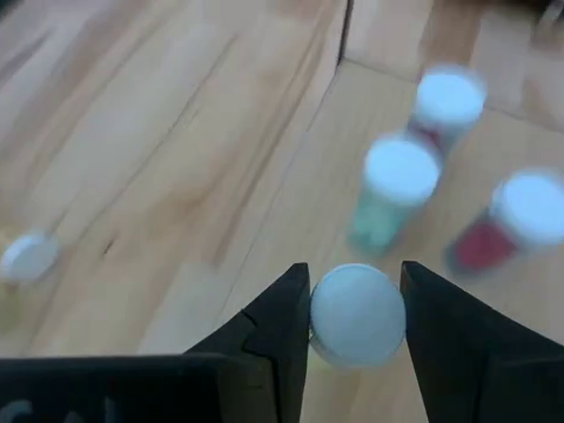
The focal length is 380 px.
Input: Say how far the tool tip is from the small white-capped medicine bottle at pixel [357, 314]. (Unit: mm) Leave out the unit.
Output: 16
